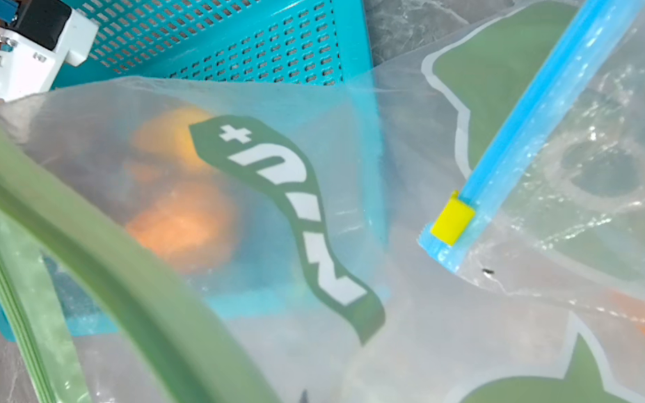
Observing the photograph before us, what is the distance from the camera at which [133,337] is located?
64 millimetres

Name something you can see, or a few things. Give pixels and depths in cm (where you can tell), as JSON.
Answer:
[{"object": "blue zipper", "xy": [602, 14], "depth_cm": 10.4}, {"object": "green zipper", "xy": [168, 314]}]

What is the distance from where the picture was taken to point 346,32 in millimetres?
237

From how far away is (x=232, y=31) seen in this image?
41.1 cm

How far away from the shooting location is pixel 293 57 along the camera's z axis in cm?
37.7

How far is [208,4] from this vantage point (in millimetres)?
387

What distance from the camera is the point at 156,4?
38.6cm

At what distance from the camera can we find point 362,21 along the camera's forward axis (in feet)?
0.766

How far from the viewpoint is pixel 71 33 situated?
0.978ft
